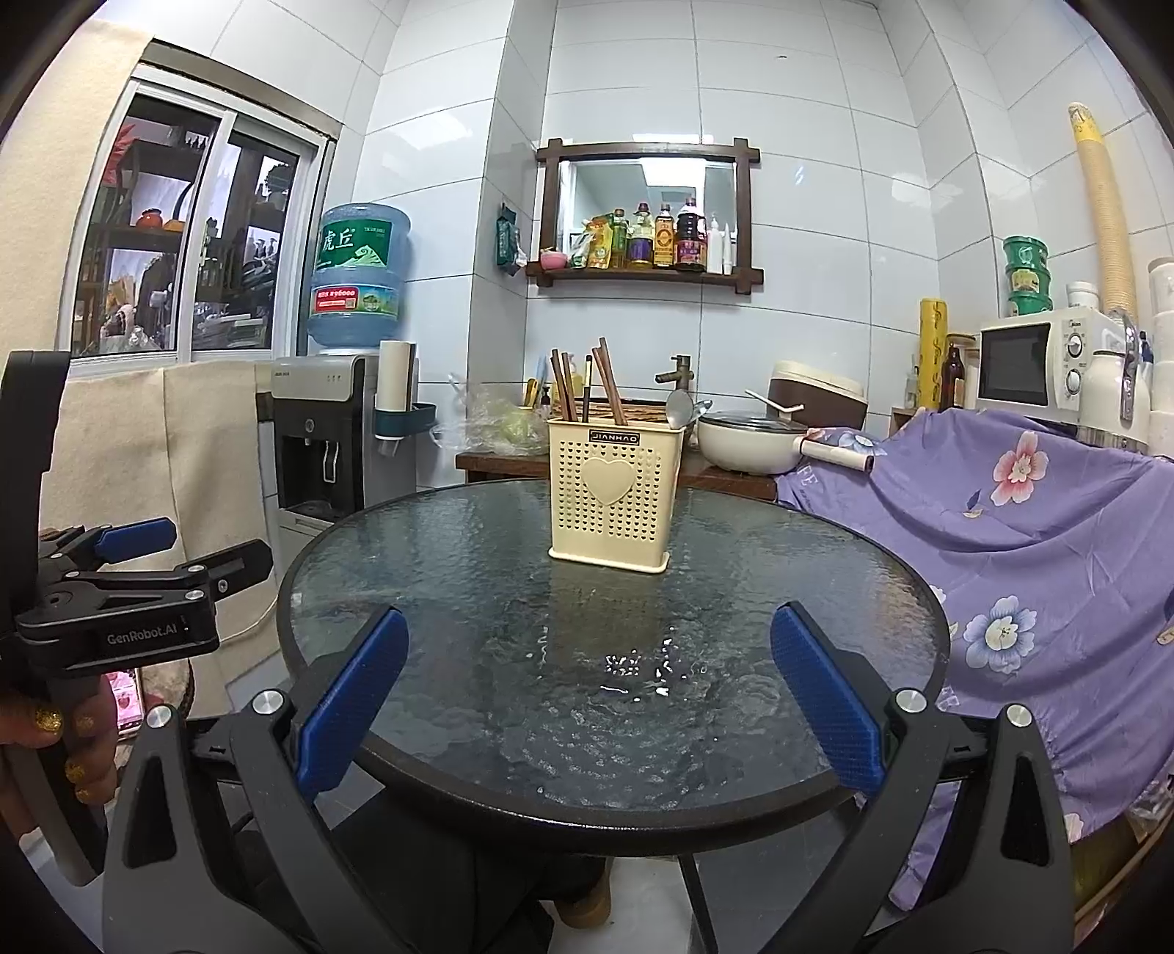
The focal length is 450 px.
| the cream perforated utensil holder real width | 13.3 cm |
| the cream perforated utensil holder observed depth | 47.0 cm |
